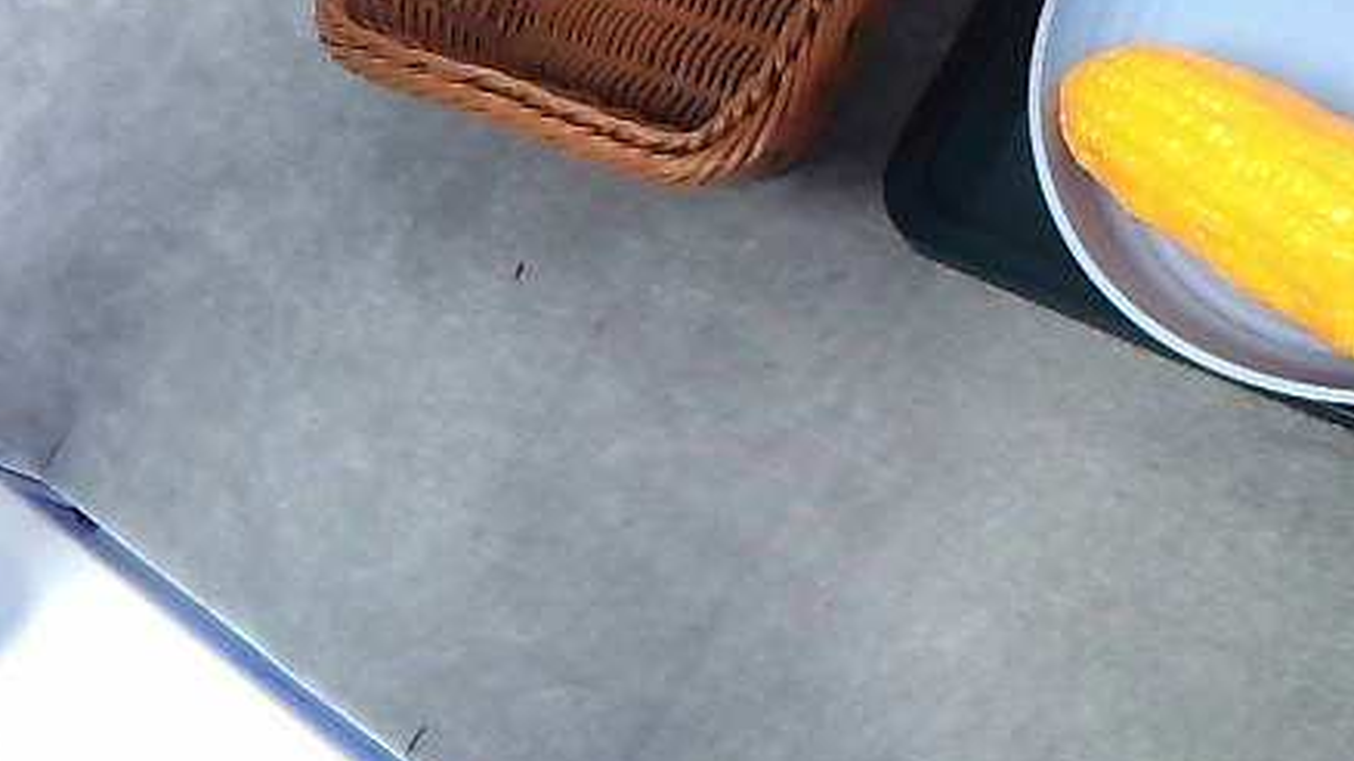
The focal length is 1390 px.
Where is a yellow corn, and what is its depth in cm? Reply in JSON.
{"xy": [1321, 214], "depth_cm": 31.1}
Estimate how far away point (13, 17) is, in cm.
63.3
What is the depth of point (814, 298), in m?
0.413
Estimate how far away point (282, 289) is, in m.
0.506
